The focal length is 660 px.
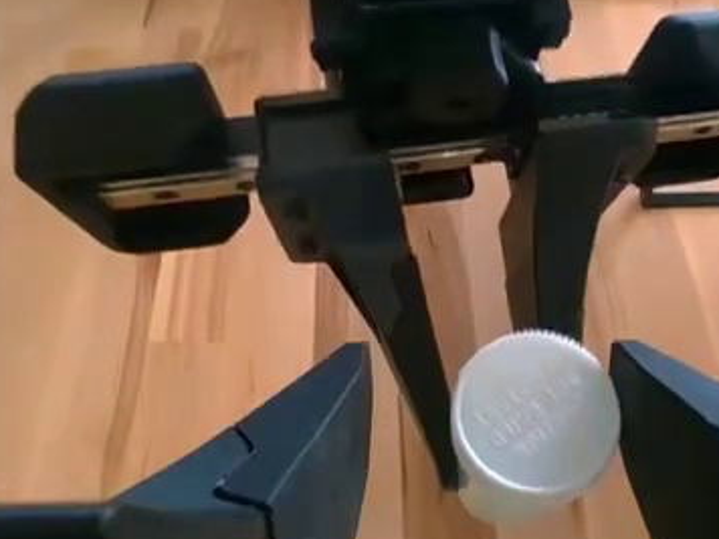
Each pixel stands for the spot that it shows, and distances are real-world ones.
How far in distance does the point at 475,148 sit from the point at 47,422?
0.920ft

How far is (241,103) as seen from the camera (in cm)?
45.5

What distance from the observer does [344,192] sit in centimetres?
14.8

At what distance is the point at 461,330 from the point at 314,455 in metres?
0.298

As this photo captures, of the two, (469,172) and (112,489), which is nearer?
(469,172)

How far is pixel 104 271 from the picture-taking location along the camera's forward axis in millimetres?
389

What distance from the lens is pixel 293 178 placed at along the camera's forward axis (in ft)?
0.483

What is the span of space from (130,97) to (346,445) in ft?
0.328

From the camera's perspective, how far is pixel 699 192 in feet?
1.332

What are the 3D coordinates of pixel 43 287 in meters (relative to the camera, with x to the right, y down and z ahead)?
(-0.173, 0.010, 0.385)

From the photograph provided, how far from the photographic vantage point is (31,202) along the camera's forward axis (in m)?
0.416

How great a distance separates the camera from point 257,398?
34.8cm

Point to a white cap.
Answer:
(534, 420)

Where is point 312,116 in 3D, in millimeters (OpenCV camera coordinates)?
(-10, -36, 154)

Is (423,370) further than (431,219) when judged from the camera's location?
No

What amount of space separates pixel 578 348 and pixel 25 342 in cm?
33.8

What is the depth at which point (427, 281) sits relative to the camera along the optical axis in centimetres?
37.9

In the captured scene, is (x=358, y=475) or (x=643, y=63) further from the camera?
(x=643, y=63)
